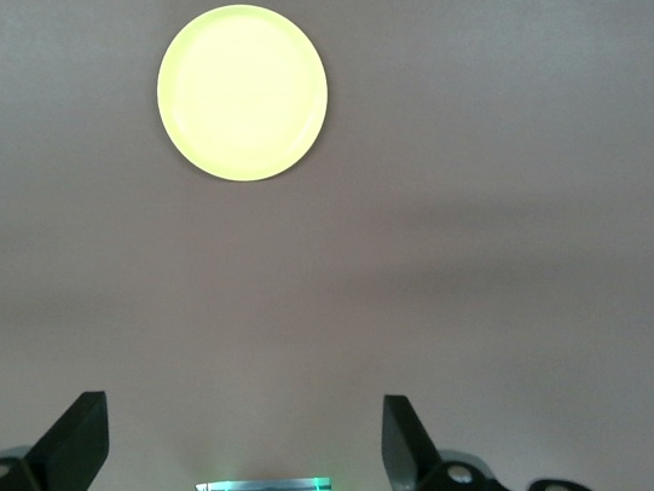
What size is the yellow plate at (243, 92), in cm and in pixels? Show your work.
Physical size ≈ 18.7 cm
Edges: (242, 5), (242, 180)
Size in pixels = 180 - 5 = 175 px
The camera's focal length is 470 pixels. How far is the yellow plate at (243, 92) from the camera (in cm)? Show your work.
Depth = focal length × physical size / size in pixels = 470 × 18.7 / 175 = 50.2 cm
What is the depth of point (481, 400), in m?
0.64
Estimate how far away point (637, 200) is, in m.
0.57
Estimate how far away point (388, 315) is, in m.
0.60
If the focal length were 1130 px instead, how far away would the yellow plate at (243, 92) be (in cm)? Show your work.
Depth = focal length × physical size / size in pixels = 1130 × 18.7 / 175 = 120.7 cm
